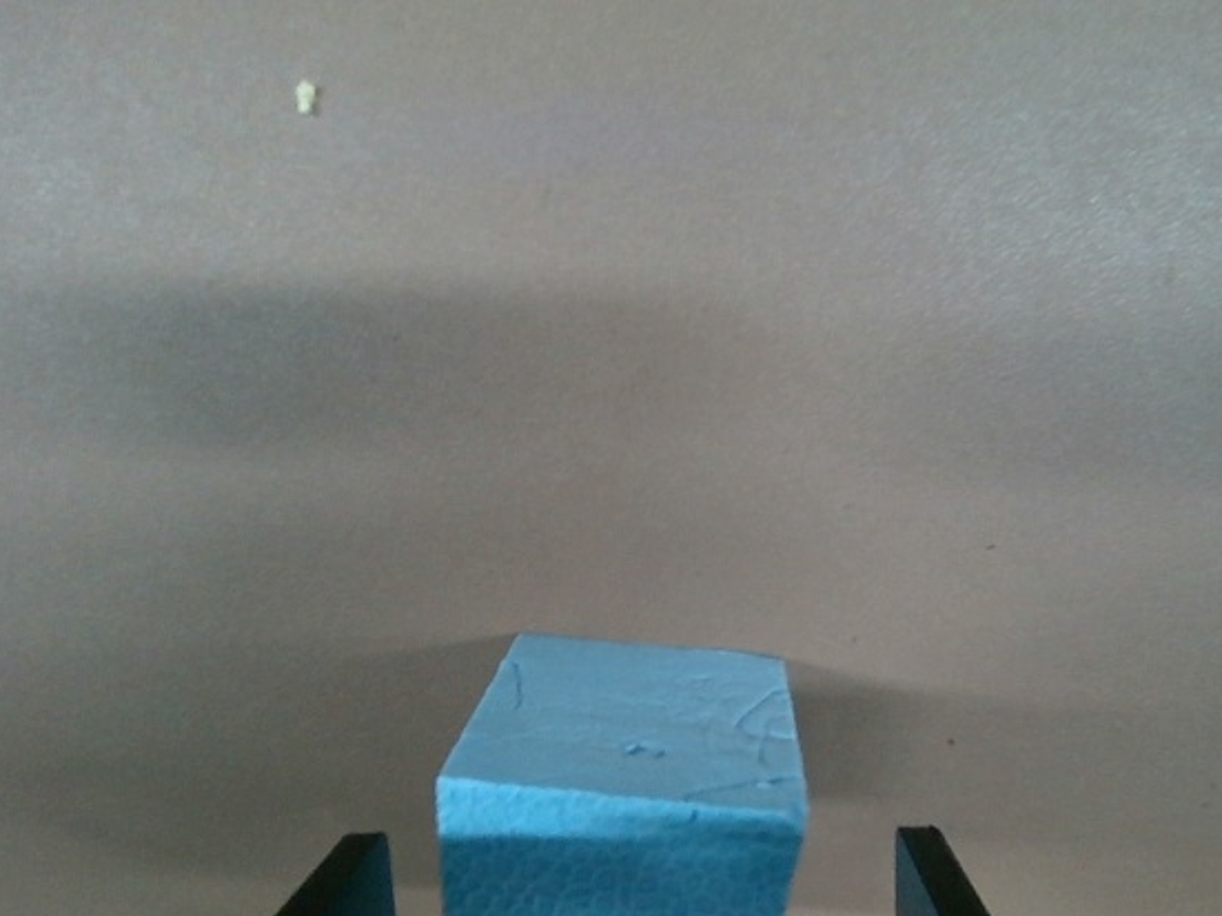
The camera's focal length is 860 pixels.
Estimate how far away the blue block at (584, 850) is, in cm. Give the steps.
Real size ≈ 5.5 cm
Edge pixels: (442, 850), (797, 850)
Size in the image = 797 - 442 = 355 px
Depth = focal length · real size / size in the image = 860 · 5.5 / 355 = 13.3 cm
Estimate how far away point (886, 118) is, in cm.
15.9
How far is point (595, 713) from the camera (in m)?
0.156
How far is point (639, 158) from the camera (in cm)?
16.2
